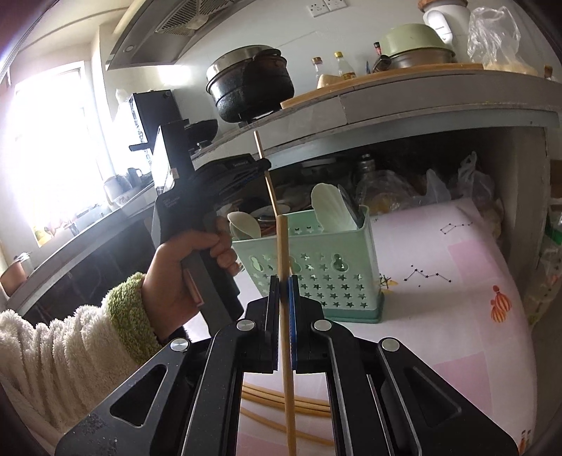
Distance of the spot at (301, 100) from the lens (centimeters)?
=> 36.4 cm
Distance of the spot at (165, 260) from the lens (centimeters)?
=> 16.8 cm
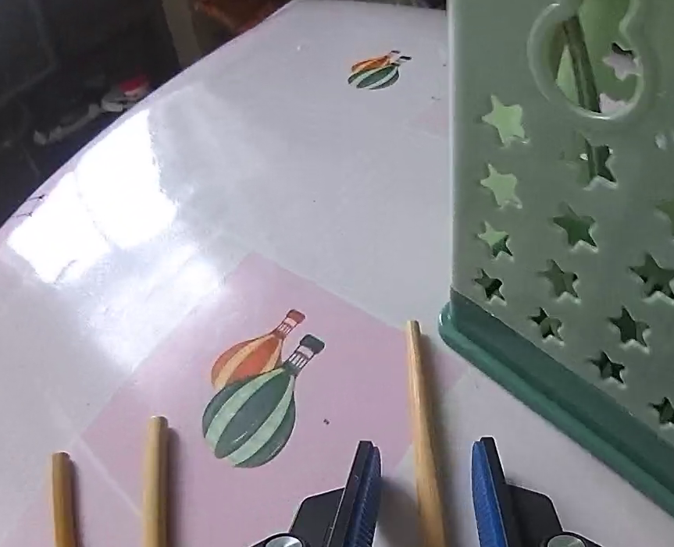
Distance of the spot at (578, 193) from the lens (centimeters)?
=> 8.0 cm
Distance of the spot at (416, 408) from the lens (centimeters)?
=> 12.6 cm
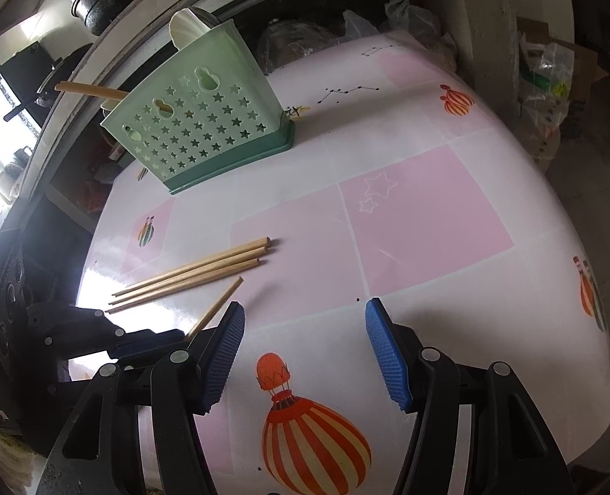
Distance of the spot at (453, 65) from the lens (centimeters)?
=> 36.3 cm
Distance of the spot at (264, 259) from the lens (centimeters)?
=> 18.2 cm
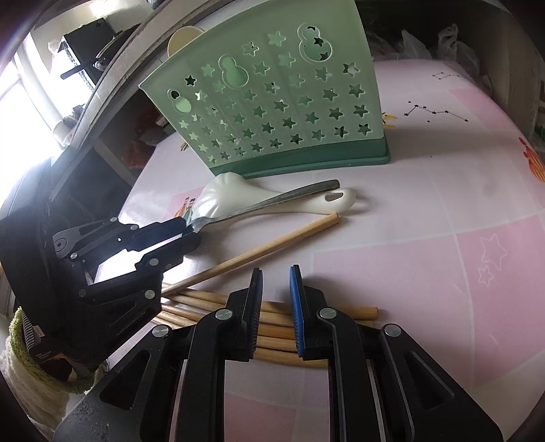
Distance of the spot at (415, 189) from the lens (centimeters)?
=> 12.7 cm
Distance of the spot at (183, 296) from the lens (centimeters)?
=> 15.1 cm
